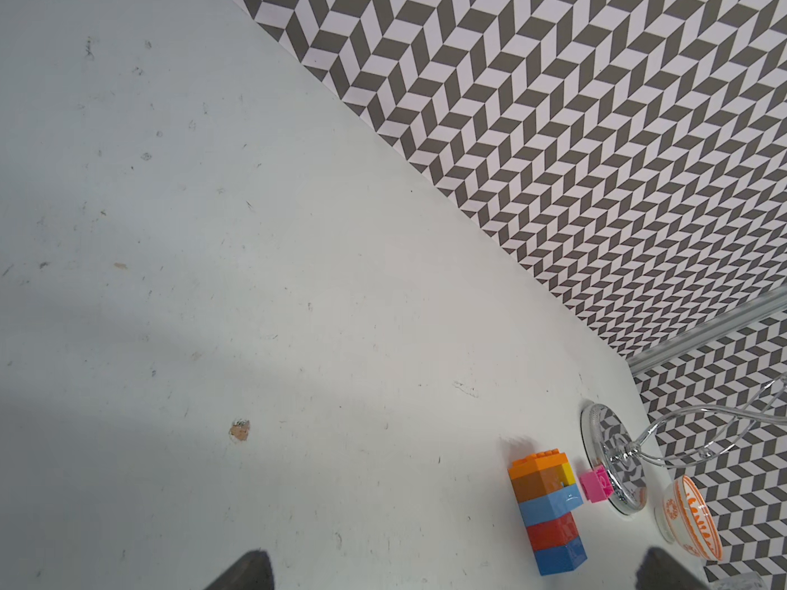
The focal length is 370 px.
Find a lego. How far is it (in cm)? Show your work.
Pixel: (561, 559)
Endpoints: (538, 566), (584, 550)
Apparent size = √((584 - 538)² + (566 - 550)²) = 49 px
Actual size ≈ 4.2 cm
Distance = focal length × actual size / apparent size = 370 × 4.2 / 49 = 31.7 cm
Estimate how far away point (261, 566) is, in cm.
8.8
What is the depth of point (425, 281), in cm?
39.4
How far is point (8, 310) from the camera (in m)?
0.153
